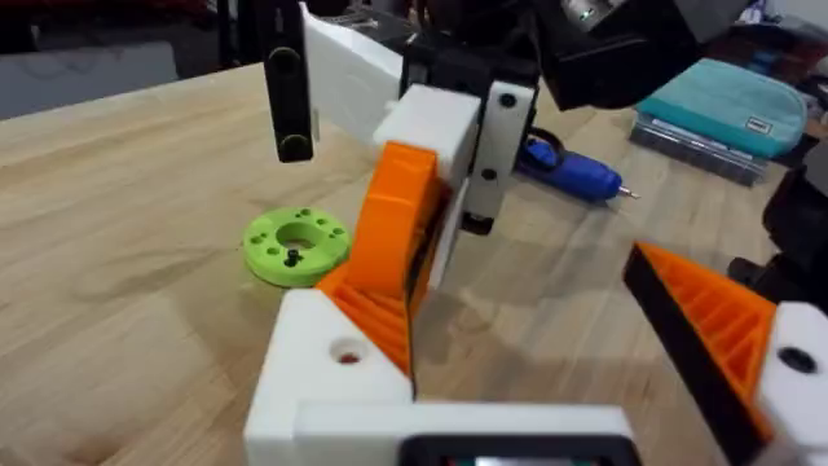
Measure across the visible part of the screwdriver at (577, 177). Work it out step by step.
Physical size ≈ 4.8 cm
Edges: (569, 195), (588, 158)
Apparent size = √((588 − 569)² + (195 − 158)²) = 42 px
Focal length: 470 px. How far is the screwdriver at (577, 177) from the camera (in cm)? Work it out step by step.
Distance from the camera = focal length × physical size / apparent size = 470 × 4.8 / 42 = 53.7 cm
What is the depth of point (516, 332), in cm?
38.4
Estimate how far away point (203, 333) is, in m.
0.330
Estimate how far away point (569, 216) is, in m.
0.541
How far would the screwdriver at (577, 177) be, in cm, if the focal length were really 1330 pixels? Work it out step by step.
Distance from the camera = focal length × physical size / apparent size = 1330 × 4.8 / 42 = 152.0 cm
